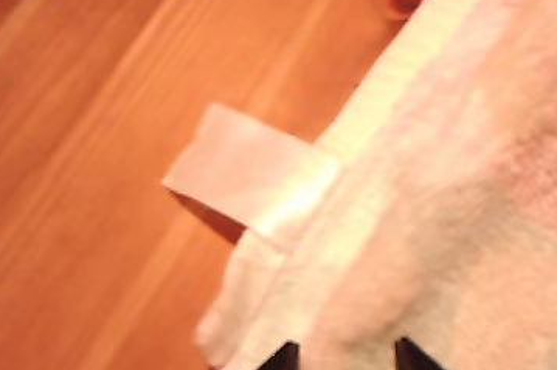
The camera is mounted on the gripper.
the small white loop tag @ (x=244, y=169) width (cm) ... 2.8
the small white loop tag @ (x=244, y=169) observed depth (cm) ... 19.7
